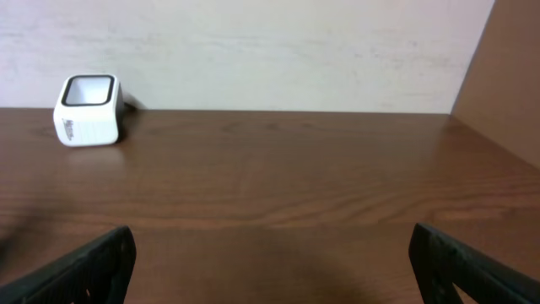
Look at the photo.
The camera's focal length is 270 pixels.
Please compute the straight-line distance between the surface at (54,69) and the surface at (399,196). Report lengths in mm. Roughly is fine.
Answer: 656 mm.
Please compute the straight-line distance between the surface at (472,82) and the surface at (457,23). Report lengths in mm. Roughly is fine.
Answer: 133 mm.
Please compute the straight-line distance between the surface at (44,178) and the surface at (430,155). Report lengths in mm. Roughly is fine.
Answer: 607 mm.
